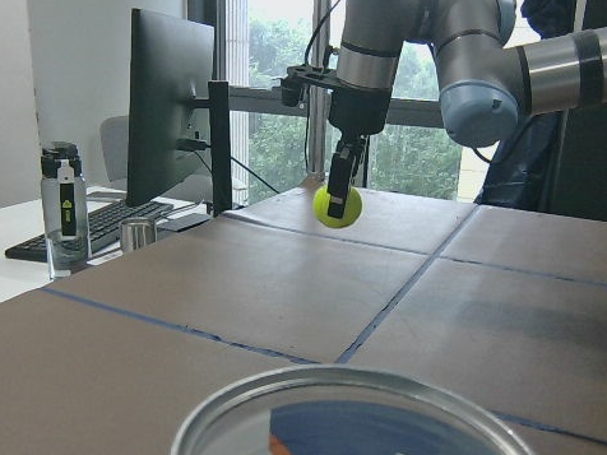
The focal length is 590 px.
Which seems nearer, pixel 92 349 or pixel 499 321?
pixel 92 349

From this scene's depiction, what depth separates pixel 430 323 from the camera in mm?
684

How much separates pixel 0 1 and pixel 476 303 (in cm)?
208.7

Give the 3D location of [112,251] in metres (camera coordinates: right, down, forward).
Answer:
(-0.309, 0.040, 0.971)

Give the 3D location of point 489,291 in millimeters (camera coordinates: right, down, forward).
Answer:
(248, 85, 784)

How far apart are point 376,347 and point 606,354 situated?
0.806 ft

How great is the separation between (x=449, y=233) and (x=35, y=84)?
172.9 cm

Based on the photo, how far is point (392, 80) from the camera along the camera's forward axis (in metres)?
0.686

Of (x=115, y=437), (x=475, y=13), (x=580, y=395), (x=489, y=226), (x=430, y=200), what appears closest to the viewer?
(x=115, y=437)

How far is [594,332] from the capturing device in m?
0.675

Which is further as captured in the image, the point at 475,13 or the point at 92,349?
the point at 475,13

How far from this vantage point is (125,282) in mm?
776

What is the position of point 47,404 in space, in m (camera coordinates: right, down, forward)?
(-0.216, 0.150, 0.503)

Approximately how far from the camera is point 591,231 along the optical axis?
1.088 meters

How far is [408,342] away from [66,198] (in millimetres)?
613

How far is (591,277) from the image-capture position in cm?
85.2

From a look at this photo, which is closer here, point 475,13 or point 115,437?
point 115,437

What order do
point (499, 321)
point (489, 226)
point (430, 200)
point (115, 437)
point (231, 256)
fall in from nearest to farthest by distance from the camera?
point (115, 437) < point (499, 321) < point (231, 256) < point (489, 226) < point (430, 200)

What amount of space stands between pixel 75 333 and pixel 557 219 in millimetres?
924

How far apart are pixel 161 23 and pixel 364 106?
0.489 metres

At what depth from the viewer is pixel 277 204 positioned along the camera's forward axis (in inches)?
47.34

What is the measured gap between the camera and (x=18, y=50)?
2.149m

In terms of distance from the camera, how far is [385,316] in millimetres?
697
